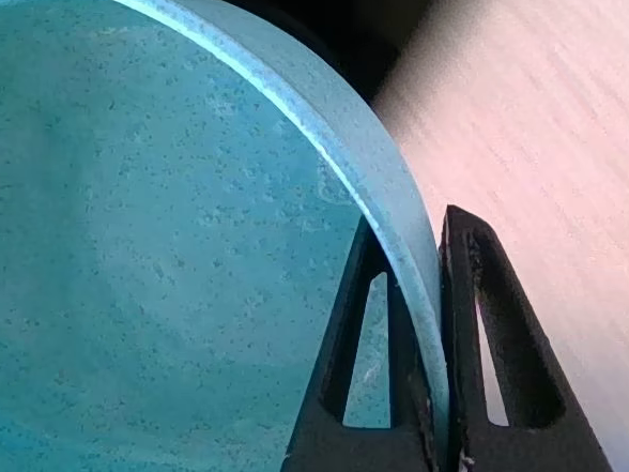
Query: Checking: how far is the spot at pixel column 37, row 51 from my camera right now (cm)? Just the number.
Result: 14.2
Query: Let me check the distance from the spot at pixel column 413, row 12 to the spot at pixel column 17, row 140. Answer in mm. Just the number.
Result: 101
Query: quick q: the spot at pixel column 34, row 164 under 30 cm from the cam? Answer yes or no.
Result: Yes.
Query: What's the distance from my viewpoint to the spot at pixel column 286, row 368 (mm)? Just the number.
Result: 162
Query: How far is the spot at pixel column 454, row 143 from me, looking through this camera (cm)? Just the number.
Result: 18.9
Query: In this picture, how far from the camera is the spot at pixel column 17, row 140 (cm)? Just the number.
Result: 15.3
